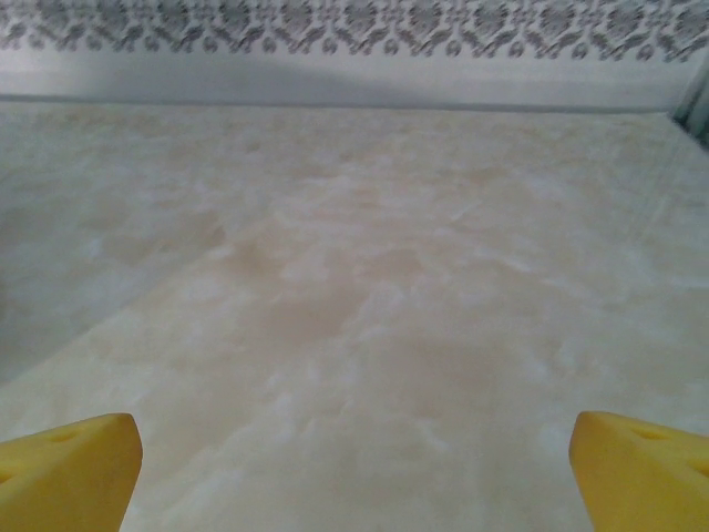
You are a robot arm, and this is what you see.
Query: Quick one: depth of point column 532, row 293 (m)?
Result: 0.237 metres, roughly.
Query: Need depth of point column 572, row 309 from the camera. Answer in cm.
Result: The depth is 22.8 centimetres.
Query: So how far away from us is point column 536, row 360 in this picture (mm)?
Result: I'd say 205 millimetres.
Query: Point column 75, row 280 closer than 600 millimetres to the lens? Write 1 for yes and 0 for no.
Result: 1
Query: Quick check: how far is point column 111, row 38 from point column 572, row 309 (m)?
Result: Estimated: 0.481 metres.
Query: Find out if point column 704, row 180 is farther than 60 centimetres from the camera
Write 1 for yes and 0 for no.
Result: 0
